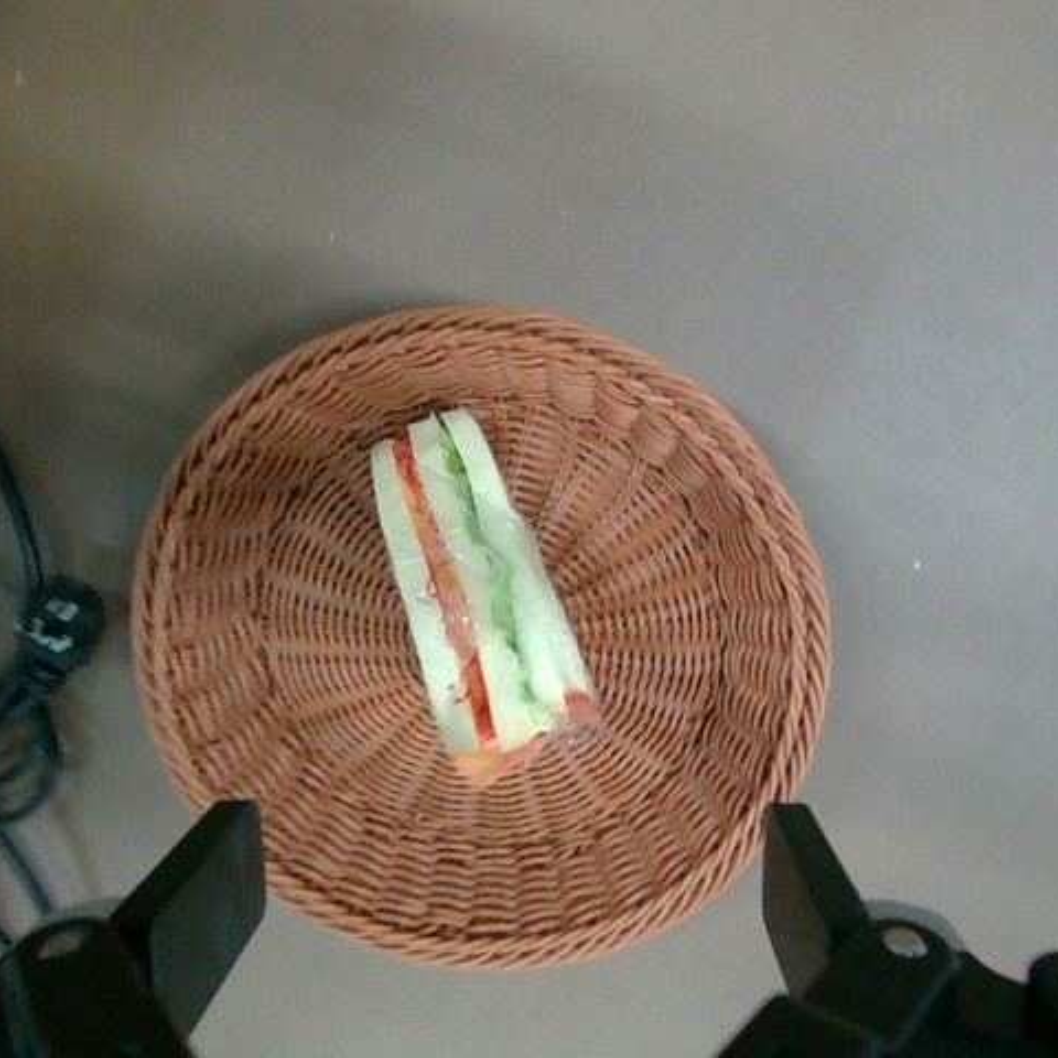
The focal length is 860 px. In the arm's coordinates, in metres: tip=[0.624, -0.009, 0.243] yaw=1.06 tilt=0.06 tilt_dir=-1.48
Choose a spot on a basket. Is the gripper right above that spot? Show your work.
Basket: pixel (276, 660)
Where the gripper would land: (579, 558)
Gap right in the picture ≈ -0.144 m
Gap up in the picture ≈ -0.051 m
Picture right, in the arm's axes = (cos(yaw), sin(yaw)) = (cos(1.06), sin(1.06)) = (0.489, 0.872)
Picture up, in the arm's axes = (-sin(yaw), cos(yaw)) = (-0.872, 0.489)
Move = gap right × picture right + gap up × picture up = -0.144 × (0.489, 0.872) + (-0.051) × (-0.872, 0.489) = (-0.026, -0.151) m
Goal = tip + move = (0.624, -0.009) + (-0.026, -0.151) = (0.598, -0.160) m
Length of the move = √((-0.026)² + (-0.151)²) = 0.153 m
Lined up (within 0.02 m)? 0.153 ≥ 0.02, so no
